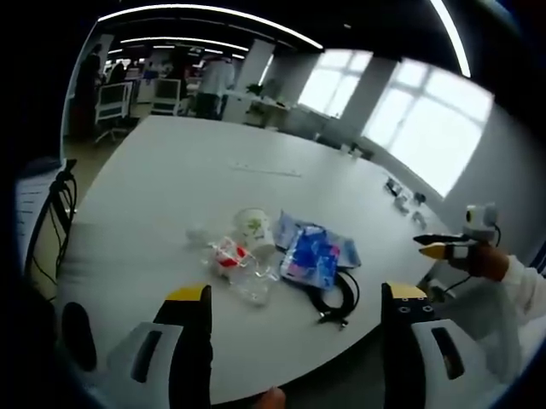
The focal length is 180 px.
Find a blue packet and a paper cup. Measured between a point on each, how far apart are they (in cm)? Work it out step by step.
Blue packet: pixel (310, 263), depth ≈ 32.6 cm
Paper cup: pixel (252, 223), depth ≈ 32.1 cm
Gap across the image ≈ 12.8 cm
Depth gap = 32.6 - 32.1 = 0.5 cm
Total distance = √(gap across the image² + depth gap²) = √(12.8² + 0.5²) = 12.8 cm
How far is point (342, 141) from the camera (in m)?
2.623
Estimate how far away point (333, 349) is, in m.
0.231
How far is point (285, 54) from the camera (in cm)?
430.7
